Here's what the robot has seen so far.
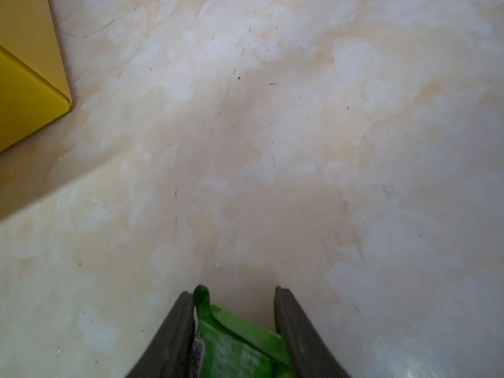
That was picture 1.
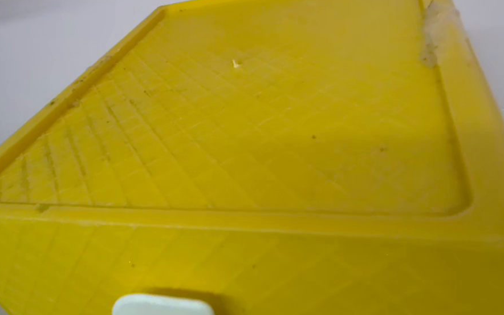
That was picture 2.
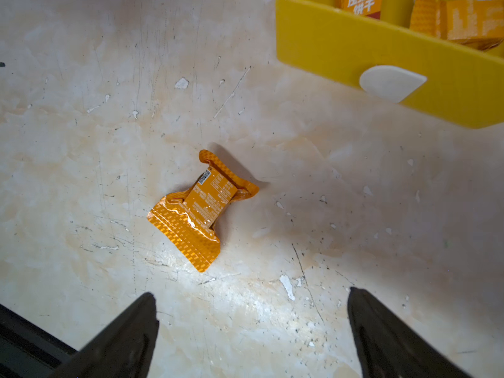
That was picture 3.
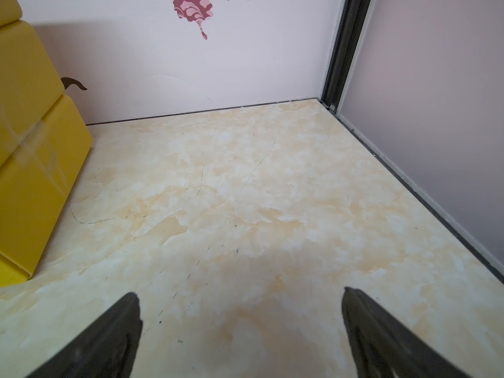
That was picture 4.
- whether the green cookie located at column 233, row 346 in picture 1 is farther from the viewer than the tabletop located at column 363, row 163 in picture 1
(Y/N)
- N
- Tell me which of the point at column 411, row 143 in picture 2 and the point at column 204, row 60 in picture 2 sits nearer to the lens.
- The point at column 411, row 143 in picture 2
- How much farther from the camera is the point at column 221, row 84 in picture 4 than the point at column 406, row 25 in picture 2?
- 252 millimetres
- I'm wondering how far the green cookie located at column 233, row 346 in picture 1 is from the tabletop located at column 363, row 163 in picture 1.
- Roughly 100 millimetres
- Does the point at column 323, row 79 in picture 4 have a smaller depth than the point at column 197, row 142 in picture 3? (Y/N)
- N
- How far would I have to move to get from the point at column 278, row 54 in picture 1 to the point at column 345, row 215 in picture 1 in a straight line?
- Roughly 102 millimetres
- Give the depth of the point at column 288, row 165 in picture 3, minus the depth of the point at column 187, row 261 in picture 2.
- 89 millimetres
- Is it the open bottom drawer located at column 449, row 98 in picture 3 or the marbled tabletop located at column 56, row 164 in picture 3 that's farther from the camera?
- The marbled tabletop
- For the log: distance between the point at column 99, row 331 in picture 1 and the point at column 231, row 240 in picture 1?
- Roughly 83 millimetres
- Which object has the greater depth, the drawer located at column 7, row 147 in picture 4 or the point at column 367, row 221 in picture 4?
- The point at column 367, row 221 in picture 4
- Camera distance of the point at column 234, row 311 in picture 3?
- Roughly 195 millimetres
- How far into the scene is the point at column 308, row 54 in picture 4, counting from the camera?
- Roughly 437 millimetres
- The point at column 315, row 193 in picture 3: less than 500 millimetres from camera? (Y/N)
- Y
